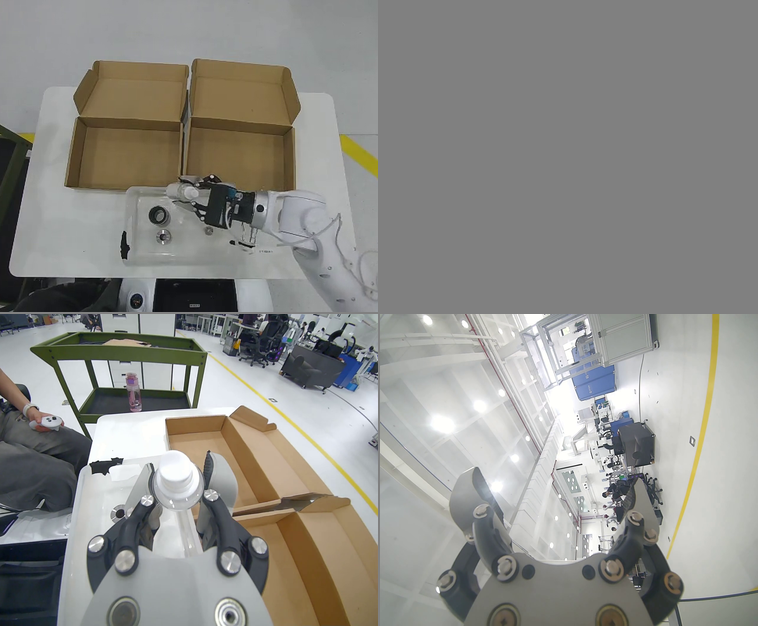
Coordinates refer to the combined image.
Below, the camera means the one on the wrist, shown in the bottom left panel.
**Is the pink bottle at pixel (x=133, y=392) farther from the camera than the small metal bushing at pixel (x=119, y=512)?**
Yes.

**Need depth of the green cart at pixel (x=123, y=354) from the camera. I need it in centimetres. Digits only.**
55.9

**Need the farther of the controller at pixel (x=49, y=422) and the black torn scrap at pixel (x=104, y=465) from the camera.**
controller

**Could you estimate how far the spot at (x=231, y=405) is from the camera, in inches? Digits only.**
76.4

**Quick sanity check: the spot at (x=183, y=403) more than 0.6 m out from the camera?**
Yes.

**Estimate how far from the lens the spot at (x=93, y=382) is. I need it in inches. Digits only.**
36.7

